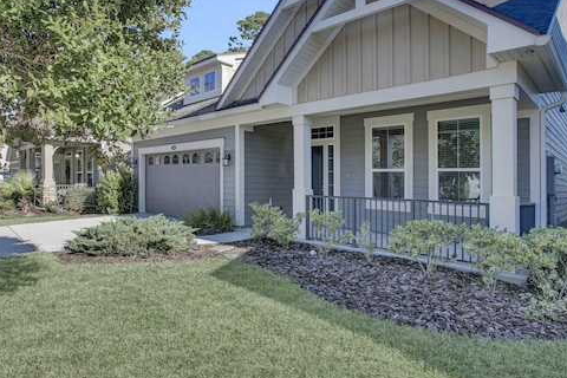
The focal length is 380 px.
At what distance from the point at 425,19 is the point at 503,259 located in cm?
416

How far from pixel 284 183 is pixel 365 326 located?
309 inches

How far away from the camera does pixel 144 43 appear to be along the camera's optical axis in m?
6.43

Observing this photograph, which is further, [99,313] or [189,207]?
[189,207]

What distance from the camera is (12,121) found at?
463 cm

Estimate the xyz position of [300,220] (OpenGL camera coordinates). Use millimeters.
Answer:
(351, -643, -7945)

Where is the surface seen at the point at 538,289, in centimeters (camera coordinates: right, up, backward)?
(345, -137, -528)

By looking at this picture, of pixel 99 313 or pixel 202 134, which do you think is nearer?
pixel 99 313

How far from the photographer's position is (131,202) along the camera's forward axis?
14477 mm

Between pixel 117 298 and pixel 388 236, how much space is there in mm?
5002

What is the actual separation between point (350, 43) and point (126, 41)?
4.19 m

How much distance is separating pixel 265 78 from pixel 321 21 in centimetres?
306

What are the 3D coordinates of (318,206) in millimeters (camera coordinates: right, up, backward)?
(826, -404, -9151)

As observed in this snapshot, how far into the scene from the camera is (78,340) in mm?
3633

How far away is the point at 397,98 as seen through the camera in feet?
22.7

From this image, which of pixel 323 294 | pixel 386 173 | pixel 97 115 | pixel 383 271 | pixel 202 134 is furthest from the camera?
pixel 202 134

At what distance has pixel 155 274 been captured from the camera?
5944 mm

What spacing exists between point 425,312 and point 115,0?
5.70 m

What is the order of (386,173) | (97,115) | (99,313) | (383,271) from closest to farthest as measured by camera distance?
(97,115), (99,313), (383,271), (386,173)

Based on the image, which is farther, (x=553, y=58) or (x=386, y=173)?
(x=386, y=173)

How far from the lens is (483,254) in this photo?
5101mm

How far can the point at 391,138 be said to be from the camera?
8985 mm

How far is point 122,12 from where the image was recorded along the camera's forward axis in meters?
6.02
